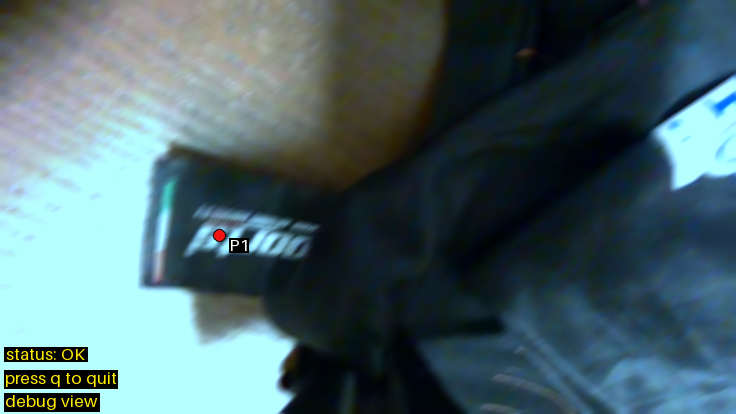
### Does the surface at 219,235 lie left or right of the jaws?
Left.

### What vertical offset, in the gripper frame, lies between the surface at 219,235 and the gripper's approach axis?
Up by 1.2 inches.

